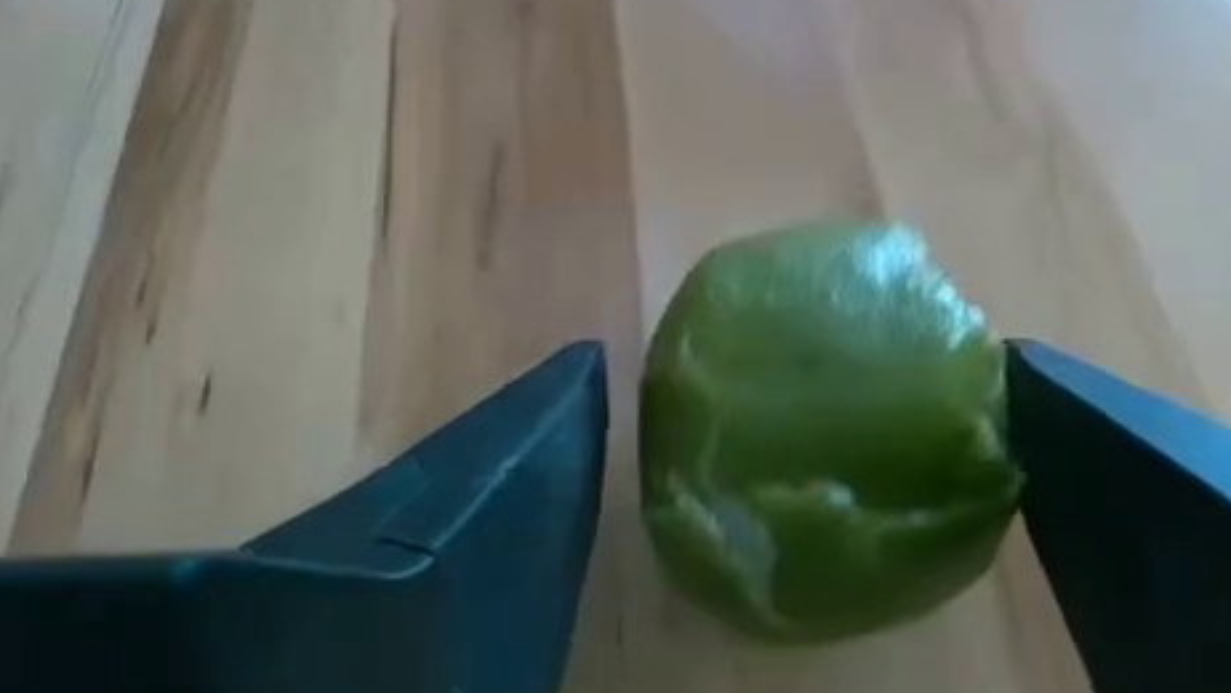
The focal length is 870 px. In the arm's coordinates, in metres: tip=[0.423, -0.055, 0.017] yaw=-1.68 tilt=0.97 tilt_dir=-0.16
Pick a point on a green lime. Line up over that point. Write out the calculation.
Green lime: pixel (829, 425)
Going straight down, the gripper lands at: (822, 376)
Error right in the picture ≈ -0.002 m
Error up in the picture ≈ -0.012 m
Picture right, in the arm's axes = (cos(yaw), sin(yaw)) = (cos(-1.68), sin(-1.68)) = (-0.109, -0.994)
Picture up, in the arm's axes = (-sin(yaw), cos(yaw)) = (0.994, -0.109)
Move = error right * picture right + error up * picture up = -0.002 * (-0.109, -0.994) + (-0.012) * (0.994, -0.109) = (-0.012, 0.003) m
Target = tip + move = (0.423, -0.055) + (-0.012, 0.003) = (0.411, -0.052) m
Length of the move = sqrt((-0.012)^2 + 0.003^2) = 0.012 m
Lined up before the move (within 0.02 m)? 0.012 < 0.02, so yes
